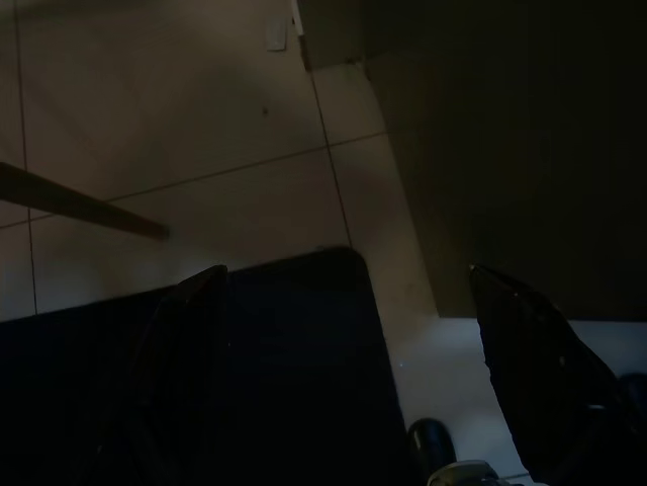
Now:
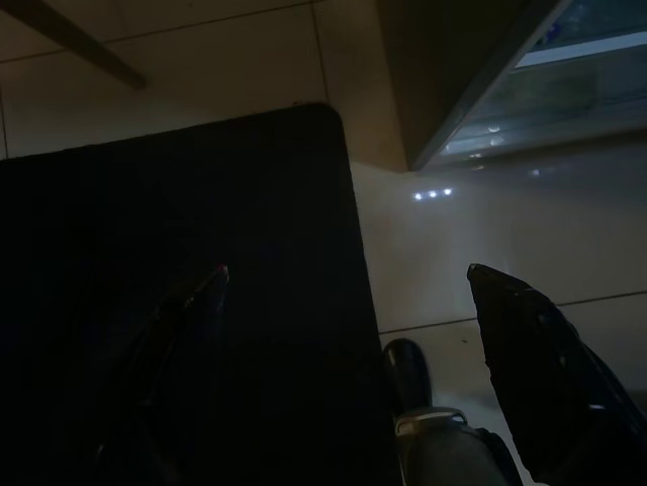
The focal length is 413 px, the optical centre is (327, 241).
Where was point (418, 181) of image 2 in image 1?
[449, 323]
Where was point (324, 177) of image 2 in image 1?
[354, 324]
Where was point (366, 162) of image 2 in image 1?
[394, 305]
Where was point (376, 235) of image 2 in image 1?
[412, 381]
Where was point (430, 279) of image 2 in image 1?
[471, 426]
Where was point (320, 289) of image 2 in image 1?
[360, 442]
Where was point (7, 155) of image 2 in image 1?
[36, 311]
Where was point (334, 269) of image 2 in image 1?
[372, 421]
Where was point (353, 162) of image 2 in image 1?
[382, 306]
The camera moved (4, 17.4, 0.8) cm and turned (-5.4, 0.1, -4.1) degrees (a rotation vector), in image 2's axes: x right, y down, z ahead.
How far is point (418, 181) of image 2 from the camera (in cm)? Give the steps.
In image 1: (449, 323)
Lens distortion: small
Without the rotation = (449, 323) rotated by (5.4, -0.1, 4.1) degrees = (442, 291)
Disparity in y = 291 − 181 = 110 px
Pixels from centre = 291 − 241 = 50 px
Depth = (focal length × move down − pixels from centre × move ahead) / disparity = (413 × 17.4 − 50 × 0.8) / 110 = (7186.2 − 40) / 110 = 7146.2 / 110 = 65.0 cm
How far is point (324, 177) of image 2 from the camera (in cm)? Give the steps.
In image 1: (354, 324)
Lens distortion: small
Without the rotation = (354, 324) rotated by (5.4, -0.1, 4.1) degrees = (348, 286)
Disparity in y = 286 − 177 = 109 px
Pixels from centre = 286 − 241 = 45 px
Depth = (focal length × move down − pixels from centre × move ahead) / disparity = (413 × 17.4 − 45 × 0.8) / 109 = (7186.2 − 36) / 109 = 7150.2 / 109 = 65.6 cm
